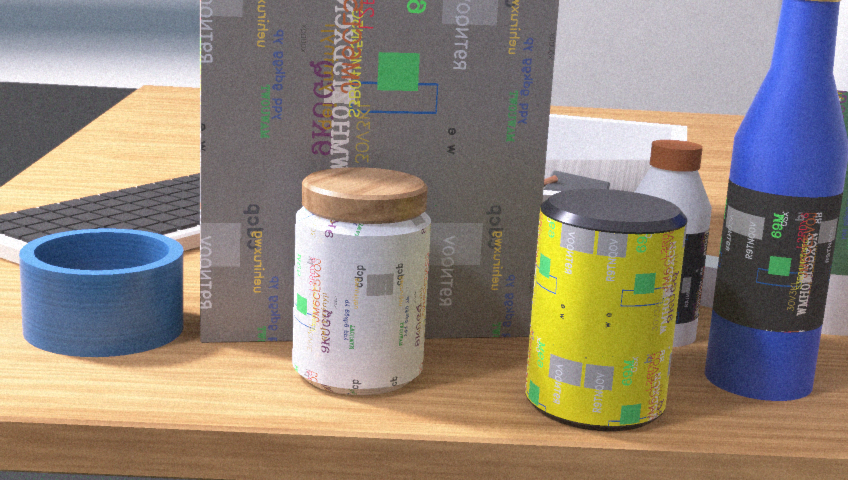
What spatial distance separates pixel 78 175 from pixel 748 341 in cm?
64.3

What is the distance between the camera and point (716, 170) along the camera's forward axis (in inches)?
48.22

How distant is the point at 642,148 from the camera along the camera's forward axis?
1036 millimetres

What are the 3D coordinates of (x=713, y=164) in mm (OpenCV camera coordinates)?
(302, -79, 1253)

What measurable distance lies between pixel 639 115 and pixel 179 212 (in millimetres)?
782

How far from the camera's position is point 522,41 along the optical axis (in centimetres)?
67.8

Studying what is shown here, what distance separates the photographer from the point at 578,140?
1046mm

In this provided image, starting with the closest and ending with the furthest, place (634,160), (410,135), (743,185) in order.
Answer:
(743,185)
(410,135)
(634,160)

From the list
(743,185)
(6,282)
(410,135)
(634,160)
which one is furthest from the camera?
(634,160)

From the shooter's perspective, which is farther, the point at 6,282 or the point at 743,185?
the point at 6,282

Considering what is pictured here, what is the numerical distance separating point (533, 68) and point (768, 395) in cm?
22.3

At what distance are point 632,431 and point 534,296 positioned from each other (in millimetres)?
84

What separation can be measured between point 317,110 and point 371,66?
0.127 ft

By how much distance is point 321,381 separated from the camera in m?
0.630

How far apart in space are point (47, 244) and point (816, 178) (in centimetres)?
43.5

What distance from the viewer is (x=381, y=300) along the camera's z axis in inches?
24.22

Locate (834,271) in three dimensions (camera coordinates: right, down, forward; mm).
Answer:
(257, 20, 753)

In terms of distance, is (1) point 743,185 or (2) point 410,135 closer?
(1) point 743,185

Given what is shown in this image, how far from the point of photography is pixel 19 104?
4742mm

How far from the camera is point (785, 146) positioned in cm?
62.0

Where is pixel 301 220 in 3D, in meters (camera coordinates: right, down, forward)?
(-0.064, -0.010, 0.623)

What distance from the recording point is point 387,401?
62.8cm

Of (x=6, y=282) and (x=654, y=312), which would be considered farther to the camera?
(x=6, y=282)
